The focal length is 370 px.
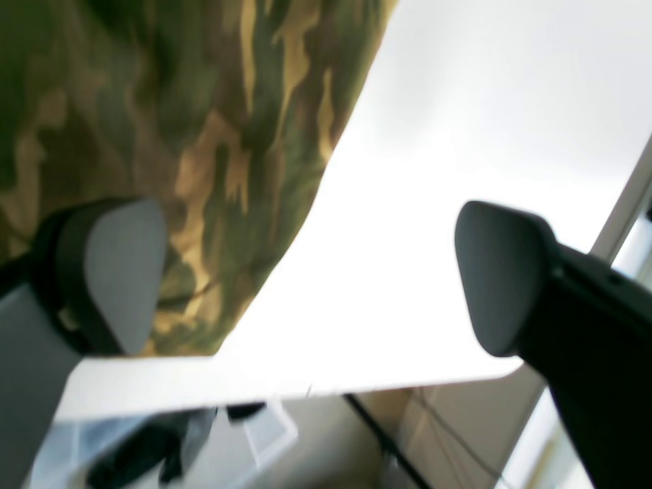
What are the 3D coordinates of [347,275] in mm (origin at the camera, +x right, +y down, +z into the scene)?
(13, 19, 231)

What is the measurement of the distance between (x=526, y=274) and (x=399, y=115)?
0.511ft

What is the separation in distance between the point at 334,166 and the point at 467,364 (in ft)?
0.80

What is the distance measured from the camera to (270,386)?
233mm

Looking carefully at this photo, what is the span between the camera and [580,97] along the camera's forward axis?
11.11 inches

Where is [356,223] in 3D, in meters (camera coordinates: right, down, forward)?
(0.017, -0.012, 0.219)

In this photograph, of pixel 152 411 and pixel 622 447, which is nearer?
pixel 622 447

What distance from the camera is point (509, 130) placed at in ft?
0.84

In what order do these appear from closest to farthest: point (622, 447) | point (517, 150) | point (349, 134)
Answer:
point (622, 447) < point (349, 134) < point (517, 150)

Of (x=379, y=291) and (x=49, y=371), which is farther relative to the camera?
(x=379, y=291)

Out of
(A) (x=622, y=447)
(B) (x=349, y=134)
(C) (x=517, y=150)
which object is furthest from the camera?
(C) (x=517, y=150)

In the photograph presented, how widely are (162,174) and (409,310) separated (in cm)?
20.0

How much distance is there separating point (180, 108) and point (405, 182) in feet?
0.46

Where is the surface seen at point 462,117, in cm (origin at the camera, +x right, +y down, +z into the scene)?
(8.2, -7.7, 23.0)

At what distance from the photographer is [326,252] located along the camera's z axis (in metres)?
0.22

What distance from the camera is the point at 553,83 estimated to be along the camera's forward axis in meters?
0.26

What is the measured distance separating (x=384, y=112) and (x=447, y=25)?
5.7 cm

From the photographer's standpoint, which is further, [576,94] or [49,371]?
[576,94]

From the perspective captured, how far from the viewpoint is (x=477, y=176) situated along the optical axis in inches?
10.11

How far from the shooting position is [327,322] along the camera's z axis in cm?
23.7

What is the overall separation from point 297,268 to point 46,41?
144 millimetres

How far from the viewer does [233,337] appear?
20.4 cm

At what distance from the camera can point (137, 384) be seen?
186 millimetres
